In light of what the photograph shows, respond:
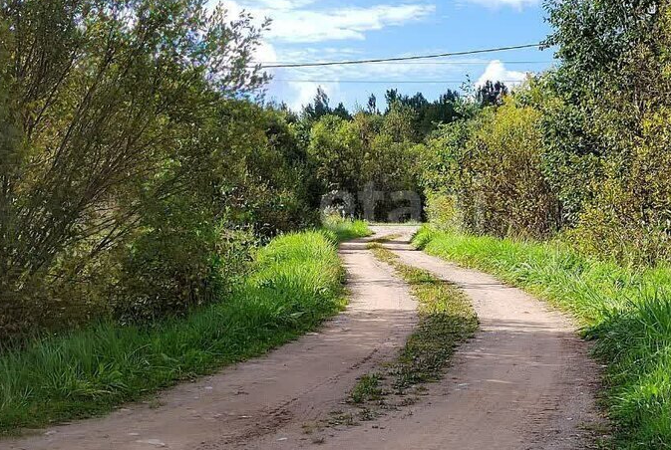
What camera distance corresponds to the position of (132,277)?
9.95m

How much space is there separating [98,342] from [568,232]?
37.8ft

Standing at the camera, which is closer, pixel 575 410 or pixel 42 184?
pixel 575 410

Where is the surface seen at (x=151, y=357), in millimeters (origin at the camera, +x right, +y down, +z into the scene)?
(-1949, 1418, 8496)

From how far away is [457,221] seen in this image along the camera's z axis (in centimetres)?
2864

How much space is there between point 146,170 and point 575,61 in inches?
503

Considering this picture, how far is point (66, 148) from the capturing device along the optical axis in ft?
29.8

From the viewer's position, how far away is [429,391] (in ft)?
24.1

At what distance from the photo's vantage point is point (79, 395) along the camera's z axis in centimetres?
725

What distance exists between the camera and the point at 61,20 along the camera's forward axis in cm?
886

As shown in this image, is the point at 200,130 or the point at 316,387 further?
the point at 200,130

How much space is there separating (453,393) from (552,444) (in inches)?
67.7

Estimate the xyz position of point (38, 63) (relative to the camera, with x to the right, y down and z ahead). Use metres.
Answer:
(-3.23, -1.76, 8.95)

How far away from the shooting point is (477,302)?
13.6m

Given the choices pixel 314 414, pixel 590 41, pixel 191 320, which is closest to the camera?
pixel 314 414

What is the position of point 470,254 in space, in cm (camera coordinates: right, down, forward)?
(378, 82, 2177)

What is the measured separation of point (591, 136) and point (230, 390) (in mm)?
13325

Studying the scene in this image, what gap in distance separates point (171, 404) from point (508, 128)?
19.2 m

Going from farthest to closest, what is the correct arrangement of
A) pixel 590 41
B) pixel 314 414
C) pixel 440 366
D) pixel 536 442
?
1. pixel 590 41
2. pixel 440 366
3. pixel 314 414
4. pixel 536 442

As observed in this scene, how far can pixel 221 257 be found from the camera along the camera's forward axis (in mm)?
12092

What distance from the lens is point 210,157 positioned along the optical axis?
32.3 feet

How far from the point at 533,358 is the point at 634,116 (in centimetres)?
829

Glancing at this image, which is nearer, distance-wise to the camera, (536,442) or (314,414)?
(536,442)
